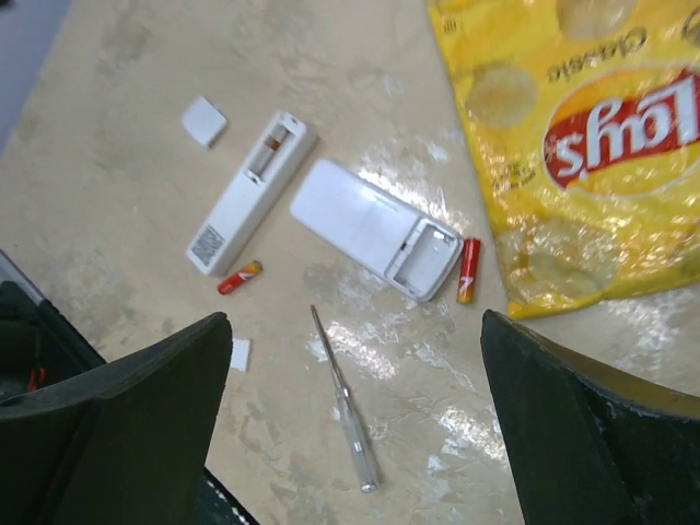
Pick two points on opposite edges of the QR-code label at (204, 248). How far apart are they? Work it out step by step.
Real size ≈ 2.6 cm
Edges: (199, 257), (216, 232)
Size in pixels = √((216 − 199)² + (257 − 232)²) = 30 px
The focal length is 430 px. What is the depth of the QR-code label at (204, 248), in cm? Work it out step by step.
Depth = focal length × real size ÷ size in pixels = 430 × 2.6 ÷ 30 = 37.3 cm
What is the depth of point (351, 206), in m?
0.314
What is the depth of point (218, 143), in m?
0.402
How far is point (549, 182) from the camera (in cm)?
25.6
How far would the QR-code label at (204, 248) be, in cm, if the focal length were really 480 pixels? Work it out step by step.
Depth = focal length × real size ÷ size in pixels = 480 × 2.6 ÷ 30 = 41.6 cm
